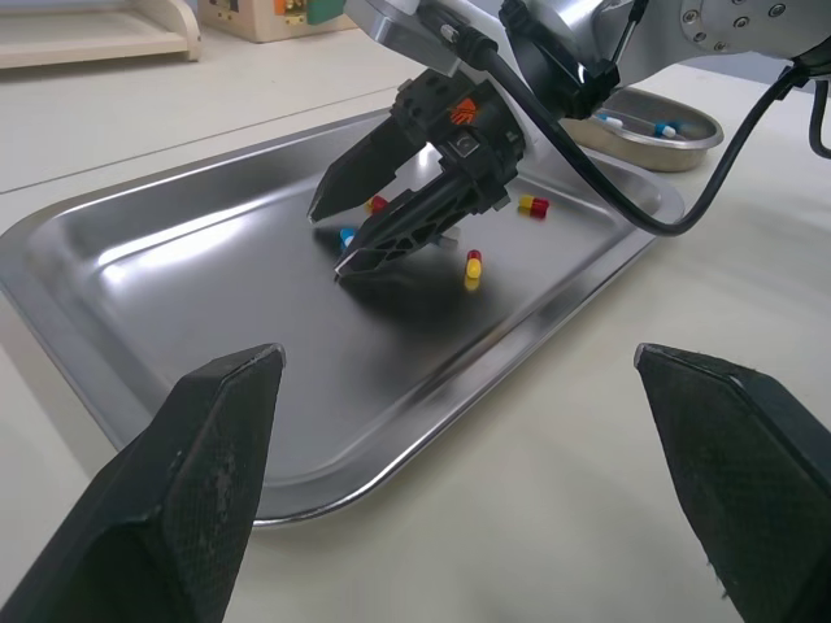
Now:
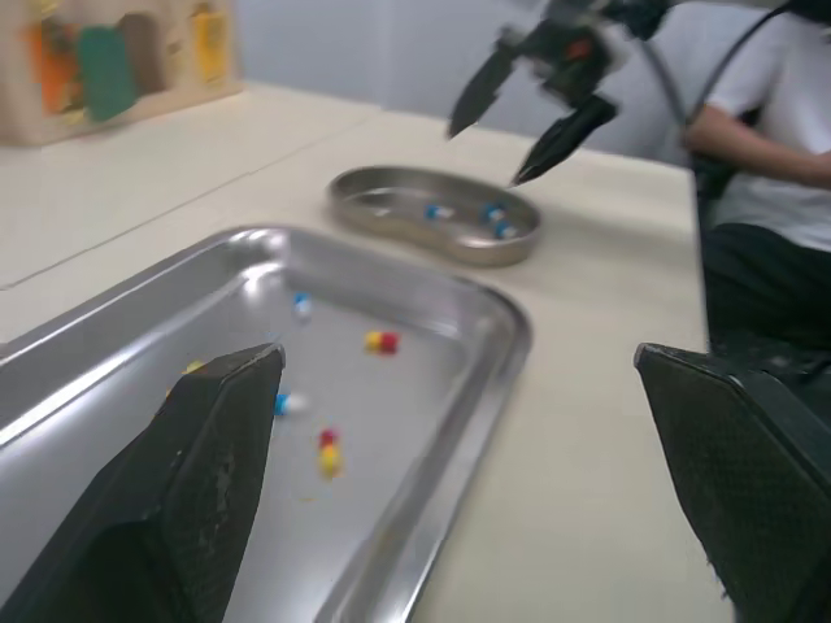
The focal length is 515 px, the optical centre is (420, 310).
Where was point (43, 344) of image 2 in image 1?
[264, 155]
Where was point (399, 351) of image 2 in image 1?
[547, 217]
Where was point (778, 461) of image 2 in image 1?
on the gripper
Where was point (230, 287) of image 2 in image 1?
hidden
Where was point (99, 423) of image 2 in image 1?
[296, 217]
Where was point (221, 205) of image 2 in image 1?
hidden
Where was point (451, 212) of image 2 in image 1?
[622, 123]
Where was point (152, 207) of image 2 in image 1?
[347, 90]
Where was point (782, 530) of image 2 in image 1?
on the gripper
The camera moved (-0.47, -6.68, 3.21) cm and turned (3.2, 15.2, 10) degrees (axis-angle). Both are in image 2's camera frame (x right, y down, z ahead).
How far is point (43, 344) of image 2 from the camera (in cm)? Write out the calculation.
In image 1: (264, 155)
Lens distortion: small
Without the rotation = (264, 155) rotated by (-3.2, -15.2, -10) degrees = (75, 213)
Disparity in y = 213 - 344 = -131 px
Pixels from centre = 213 - 310 = -97 px
Depth = (focal length · move down - pixels from centre · move ahead) / disparity = (515 · (-6.68) - (-97) · 3.21) / (-131) = (-3440.2 - (-311.37)) / (-131) = -3128.83 / (-131) = 23.9 cm
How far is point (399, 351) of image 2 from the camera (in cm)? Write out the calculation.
In image 1: (547, 217)
Lens distortion: small
Without the rotation = (547, 217) rotated by (-3.2, -15.2, -10) degrees = (393, 240)
Disparity in y = 240 - 351 = -111 px
Pixels from centre = 240 - 310 = -70 px
Depth = (focal length · move down - pixels from centre · move ahead) / disparity = (515 · (-6.68) - (-70) · 3.21) / (-111) = (-3440.2 - (-224.7)) / (-111) = -3215.5 / (-111) = 29.0 cm
